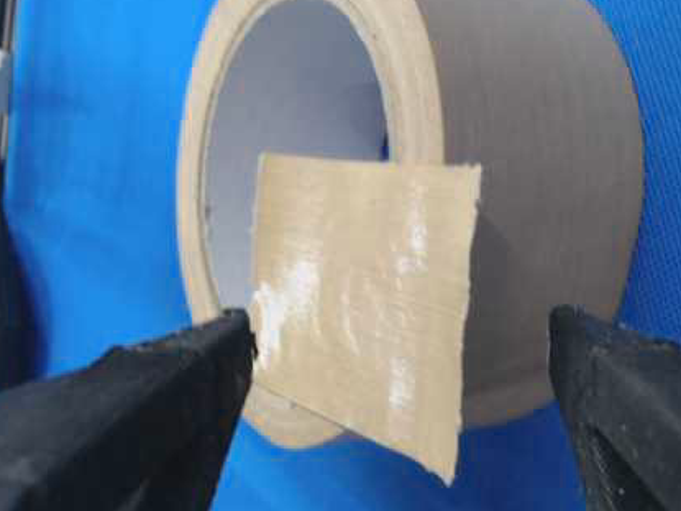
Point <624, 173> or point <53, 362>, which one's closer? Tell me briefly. The nearer one is point <624, 173>.
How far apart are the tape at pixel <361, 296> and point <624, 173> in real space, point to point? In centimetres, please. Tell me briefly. Roughly 5.3 centimetres in a straight line.
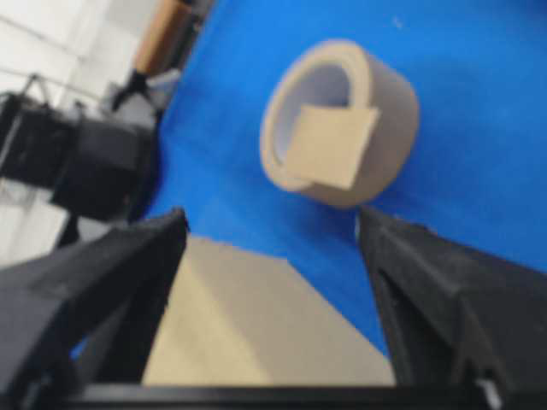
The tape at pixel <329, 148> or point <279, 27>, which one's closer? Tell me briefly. The nearer one is the tape at pixel <329, 148>.
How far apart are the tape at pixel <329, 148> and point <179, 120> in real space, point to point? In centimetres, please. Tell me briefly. Roughly 33.4 centimetres in a straight line.
